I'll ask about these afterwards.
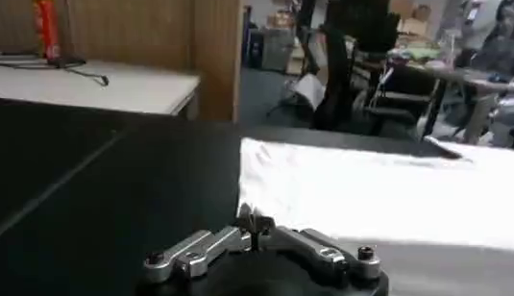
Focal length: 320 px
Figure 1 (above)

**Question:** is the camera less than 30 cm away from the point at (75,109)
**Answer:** nope

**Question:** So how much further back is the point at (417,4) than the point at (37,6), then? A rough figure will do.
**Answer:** ~524 cm

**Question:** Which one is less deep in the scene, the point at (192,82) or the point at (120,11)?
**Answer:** the point at (192,82)

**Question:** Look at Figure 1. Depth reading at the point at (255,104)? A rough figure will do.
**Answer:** ~398 cm

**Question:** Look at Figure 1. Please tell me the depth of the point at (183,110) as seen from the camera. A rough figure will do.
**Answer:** ~118 cm

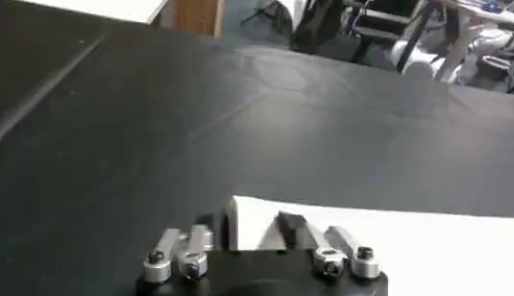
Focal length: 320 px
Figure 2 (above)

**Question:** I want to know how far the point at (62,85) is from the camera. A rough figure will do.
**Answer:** ~32 cm

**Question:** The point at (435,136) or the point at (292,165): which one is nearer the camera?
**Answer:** the point at (292,165)

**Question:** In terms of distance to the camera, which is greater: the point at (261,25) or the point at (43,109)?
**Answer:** the point at (261,25)

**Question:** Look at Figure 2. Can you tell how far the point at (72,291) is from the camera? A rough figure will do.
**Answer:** ~17 cm

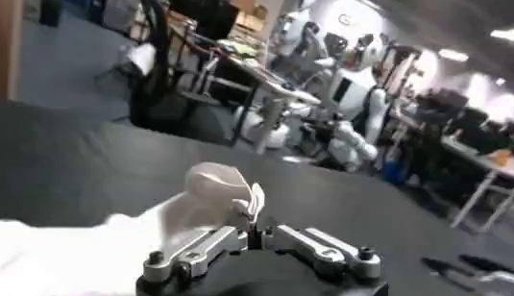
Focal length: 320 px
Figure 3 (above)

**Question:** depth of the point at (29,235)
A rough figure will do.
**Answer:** ~28 cm

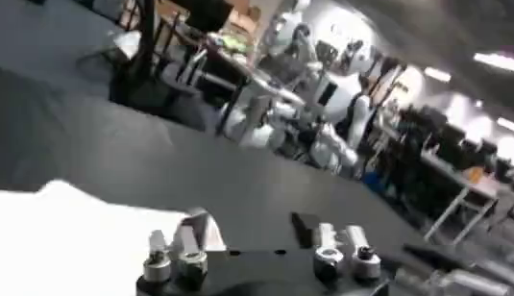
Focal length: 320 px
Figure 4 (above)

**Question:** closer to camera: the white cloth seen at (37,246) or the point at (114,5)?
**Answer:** the white cloth seen at (37,246)

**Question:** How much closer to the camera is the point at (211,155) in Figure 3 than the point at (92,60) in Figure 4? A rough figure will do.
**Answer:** 272 cm

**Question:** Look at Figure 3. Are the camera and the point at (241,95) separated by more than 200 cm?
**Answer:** yep

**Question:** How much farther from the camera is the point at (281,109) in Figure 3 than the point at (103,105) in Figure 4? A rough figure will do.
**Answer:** 143 cm

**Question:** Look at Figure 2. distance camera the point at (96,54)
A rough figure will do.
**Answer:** ~39 cm

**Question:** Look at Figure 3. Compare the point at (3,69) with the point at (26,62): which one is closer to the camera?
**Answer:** the point at (3,69)

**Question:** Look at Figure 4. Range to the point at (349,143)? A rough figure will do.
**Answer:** ~200 cm

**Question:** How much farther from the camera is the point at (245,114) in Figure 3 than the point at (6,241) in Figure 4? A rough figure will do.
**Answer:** 255 cm

